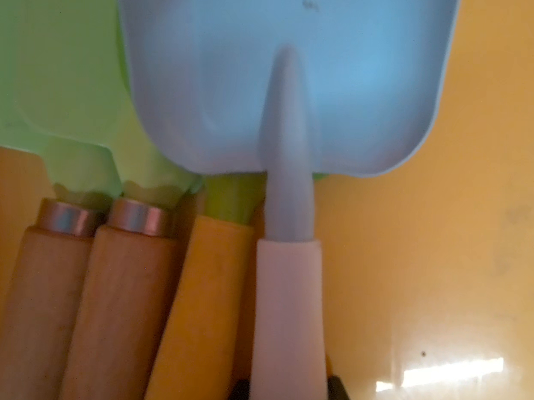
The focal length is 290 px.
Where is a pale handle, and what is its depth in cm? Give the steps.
Location: (299, 376)
Endpoints: (252, 367), (325, 368)
Apparent size = √((325 − 252)² + (368 − 367)²) = 73 px
Actual size ≈ 1.9 cm
Distance = focal length × actual size / apparent size = 290 × 1.9 / 73 = 7.5 cm
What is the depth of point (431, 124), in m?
0.081
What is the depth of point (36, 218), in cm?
8.9
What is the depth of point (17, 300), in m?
0.077
